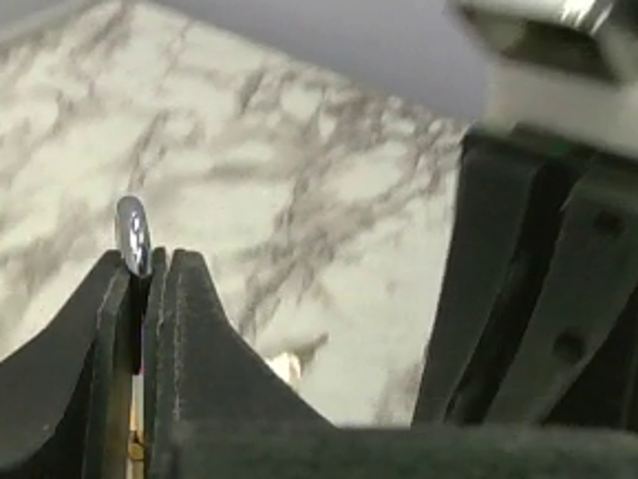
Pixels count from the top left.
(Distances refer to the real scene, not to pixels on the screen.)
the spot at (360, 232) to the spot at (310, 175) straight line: 7.8 centimetres
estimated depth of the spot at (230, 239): 64.8 centimetres
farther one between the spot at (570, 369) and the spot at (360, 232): The spot at (360, 232)
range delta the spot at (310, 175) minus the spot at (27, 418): 65.1 centimetres
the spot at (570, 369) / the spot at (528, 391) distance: 1.2 centimetres
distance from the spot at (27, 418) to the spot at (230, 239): 57.2 centimetres
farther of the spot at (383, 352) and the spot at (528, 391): The spot at (383, 352)
